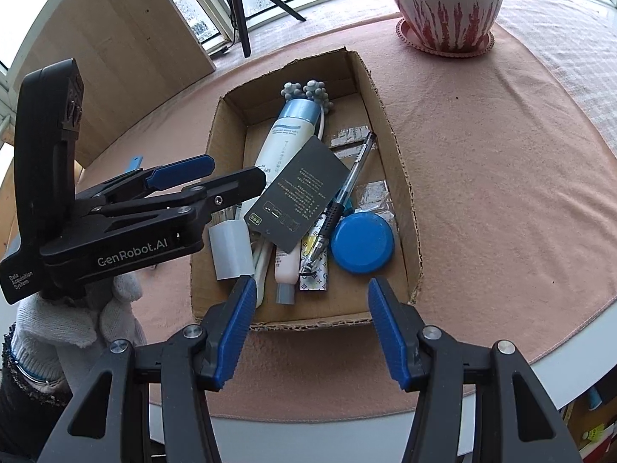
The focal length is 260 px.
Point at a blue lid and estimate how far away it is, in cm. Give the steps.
Position in the image: (363, 241)
Edge pixels: (331, 242), (393, 242)
Size in pixels = 393 - 331 = 62 px
Real size: about 4.9 cm
Depth = focal length * real size / size in pixels = 260 * 4.9 / 62 = 20.5 cm
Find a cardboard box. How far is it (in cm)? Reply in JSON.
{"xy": [247, 113], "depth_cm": 31.4}
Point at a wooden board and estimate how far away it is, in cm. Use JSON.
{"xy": [136, 51], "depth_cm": 38.4}
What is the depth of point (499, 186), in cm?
19.5
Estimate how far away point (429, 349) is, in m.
0.067
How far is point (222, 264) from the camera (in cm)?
20.7
